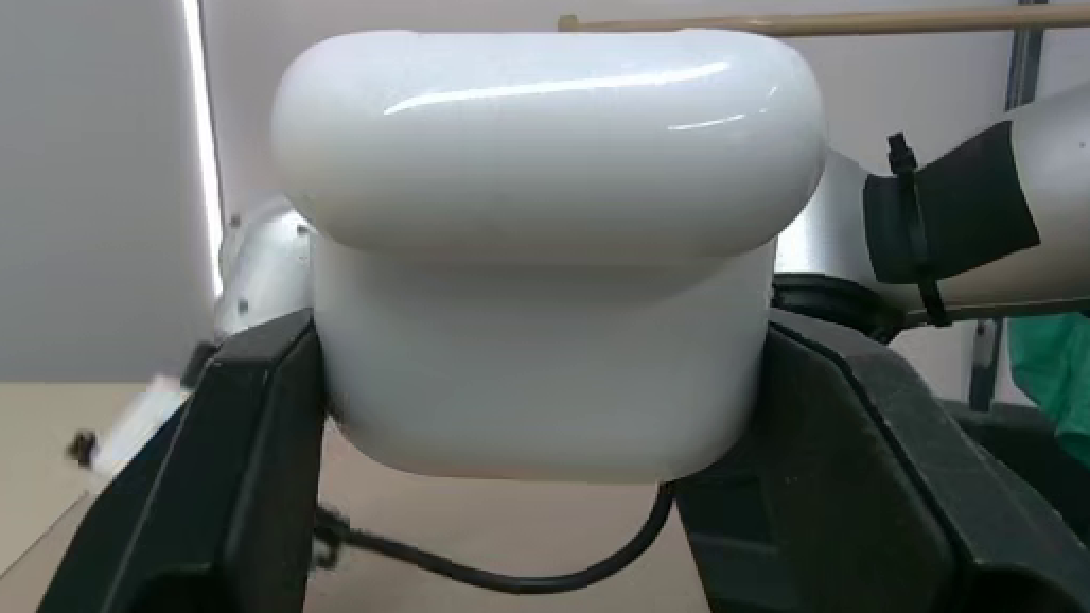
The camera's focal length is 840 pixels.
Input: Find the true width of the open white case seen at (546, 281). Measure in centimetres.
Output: ~5 cm
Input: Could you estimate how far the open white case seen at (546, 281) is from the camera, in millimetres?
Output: ~86 mm
